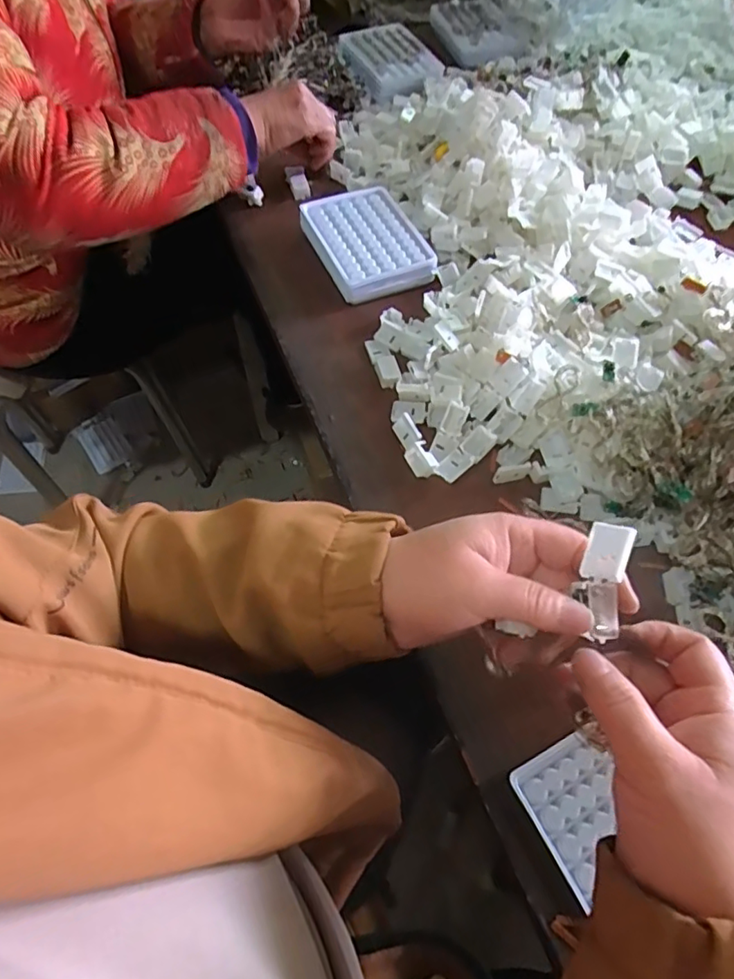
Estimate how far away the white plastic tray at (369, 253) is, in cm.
54.7
